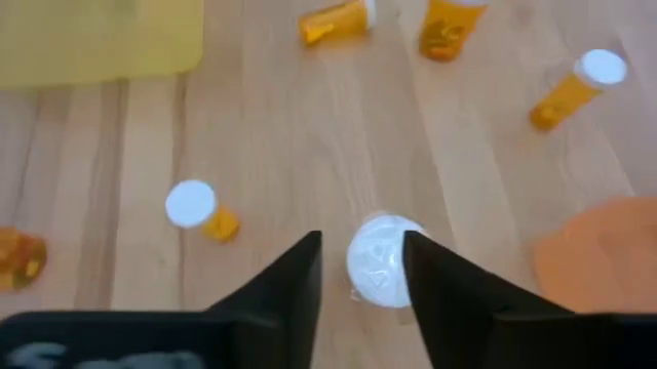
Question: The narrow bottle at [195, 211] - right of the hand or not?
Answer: No.

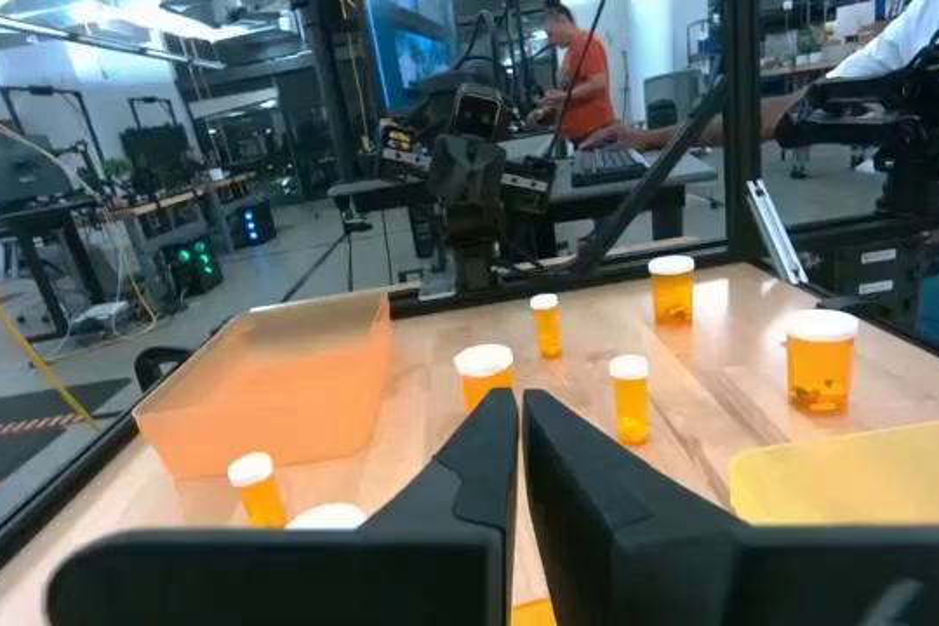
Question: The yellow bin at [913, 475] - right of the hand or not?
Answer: Yes.

